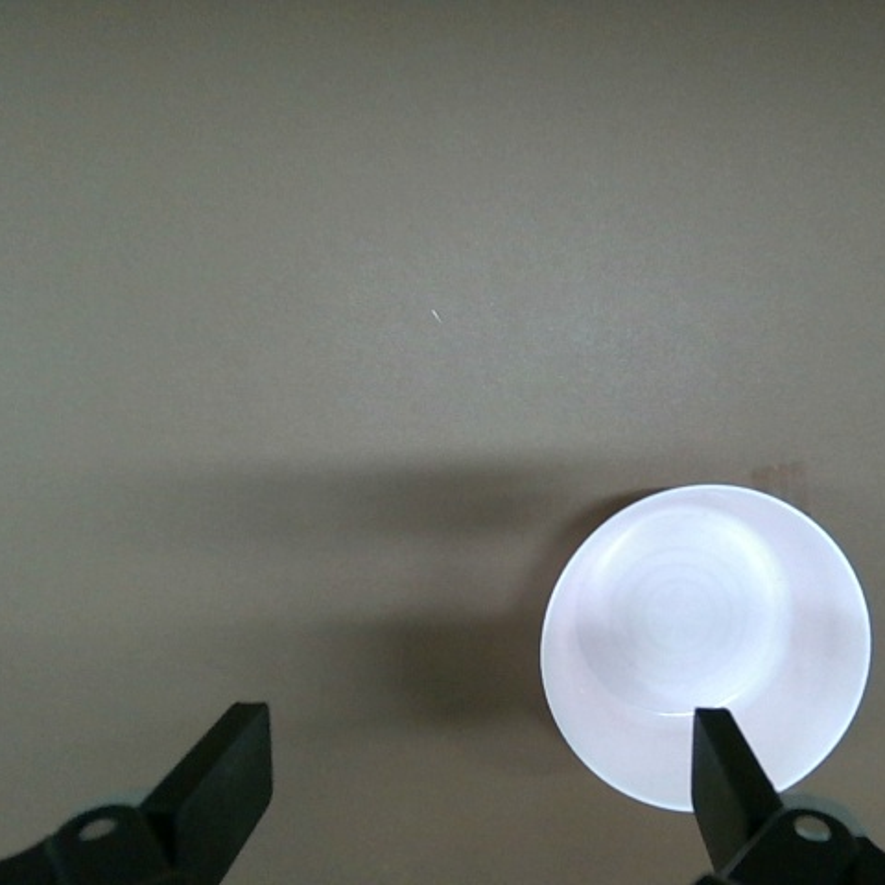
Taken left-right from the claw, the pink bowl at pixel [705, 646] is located 3 inches to the right.
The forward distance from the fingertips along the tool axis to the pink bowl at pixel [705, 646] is 5 inches.
